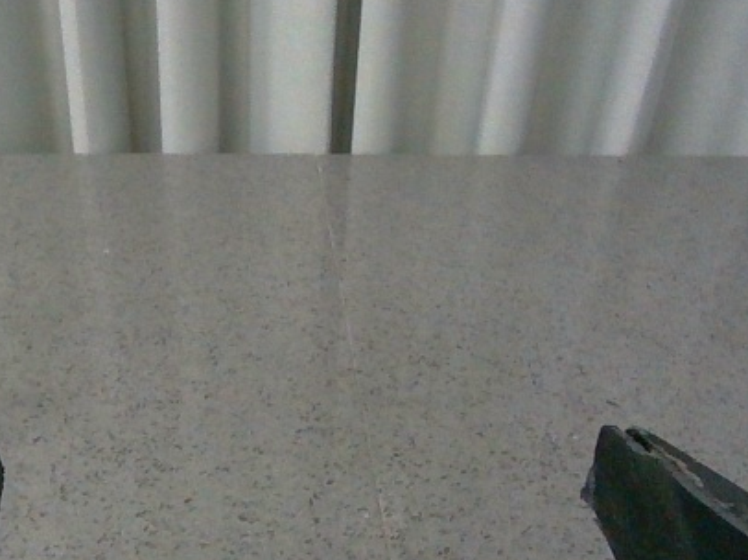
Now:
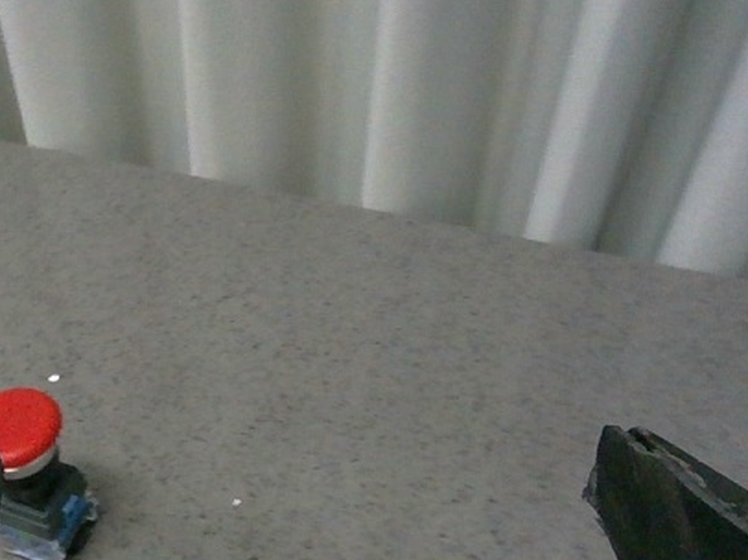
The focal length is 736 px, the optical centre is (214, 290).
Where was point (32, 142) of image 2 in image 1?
out of view
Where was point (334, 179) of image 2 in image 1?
out of view
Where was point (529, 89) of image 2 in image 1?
[53, 51]
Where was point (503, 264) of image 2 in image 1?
[51, 166]
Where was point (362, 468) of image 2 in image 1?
out of view
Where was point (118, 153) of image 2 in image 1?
out of view
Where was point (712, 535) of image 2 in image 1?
on the gripper
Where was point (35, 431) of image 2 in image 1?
out of view
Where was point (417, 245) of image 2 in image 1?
out of view
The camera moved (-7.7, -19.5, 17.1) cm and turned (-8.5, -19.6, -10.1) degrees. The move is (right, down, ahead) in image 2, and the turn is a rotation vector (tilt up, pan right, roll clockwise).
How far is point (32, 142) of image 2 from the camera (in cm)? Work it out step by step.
Same point in image 1: out of view, so can't triangulate
Estimated depth ≈ 63.2 cm
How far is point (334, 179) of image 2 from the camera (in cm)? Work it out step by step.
Same point in image 1: out of view, so can't triangulate
Estimated depth ≈ 57.0 cm
